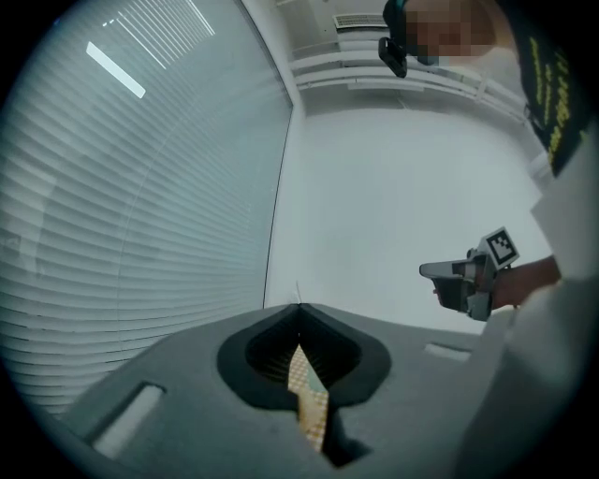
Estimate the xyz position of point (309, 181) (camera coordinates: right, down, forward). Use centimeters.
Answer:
(7.9, -41.6, 100.9)

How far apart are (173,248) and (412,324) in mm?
1110

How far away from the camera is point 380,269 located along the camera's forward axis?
733mm

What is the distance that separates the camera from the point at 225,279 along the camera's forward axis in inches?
16.75

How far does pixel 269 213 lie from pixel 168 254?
1.572 ft

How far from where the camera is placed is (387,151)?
0.88m

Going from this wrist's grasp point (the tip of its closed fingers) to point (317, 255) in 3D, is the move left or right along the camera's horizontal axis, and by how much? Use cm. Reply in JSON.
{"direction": "right", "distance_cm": 11.0}

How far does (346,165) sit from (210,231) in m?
0.99

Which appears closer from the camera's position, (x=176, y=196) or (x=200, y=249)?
(x=176, y=196)

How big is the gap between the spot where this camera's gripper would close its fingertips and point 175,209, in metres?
0.36

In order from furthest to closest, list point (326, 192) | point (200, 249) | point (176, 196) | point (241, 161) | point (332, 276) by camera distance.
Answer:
point (326, 192) → point (332, 276) → point (241, 161) → point (200, 249) → point (176, 196)

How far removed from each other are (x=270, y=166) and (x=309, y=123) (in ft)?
3.13

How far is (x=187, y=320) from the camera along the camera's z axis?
11.10 inches

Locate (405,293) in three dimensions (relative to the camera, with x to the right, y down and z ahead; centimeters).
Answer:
(60.4, 32.1, 65.4)

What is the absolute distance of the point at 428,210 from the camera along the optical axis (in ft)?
2.31

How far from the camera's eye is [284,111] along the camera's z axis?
78.3 cm

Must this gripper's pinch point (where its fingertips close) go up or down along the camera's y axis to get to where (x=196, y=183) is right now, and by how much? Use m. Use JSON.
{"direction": "up", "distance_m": 0.194}

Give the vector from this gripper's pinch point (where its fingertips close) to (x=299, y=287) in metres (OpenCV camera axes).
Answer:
(-0.006, 0.266, 0.738)

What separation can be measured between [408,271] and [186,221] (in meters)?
1.01

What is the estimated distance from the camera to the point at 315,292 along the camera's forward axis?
814mm

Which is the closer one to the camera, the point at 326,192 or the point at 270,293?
the point at 270,293

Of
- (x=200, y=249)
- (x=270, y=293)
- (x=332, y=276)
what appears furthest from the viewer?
(x=332, y=276)

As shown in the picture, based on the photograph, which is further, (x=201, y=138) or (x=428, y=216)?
(x=428, y=216)

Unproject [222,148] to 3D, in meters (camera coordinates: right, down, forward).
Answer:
(-0.248, -0.288, 0.382)

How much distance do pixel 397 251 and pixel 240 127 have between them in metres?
0.99

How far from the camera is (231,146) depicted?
417 mm

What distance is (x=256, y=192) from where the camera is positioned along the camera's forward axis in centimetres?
58.2
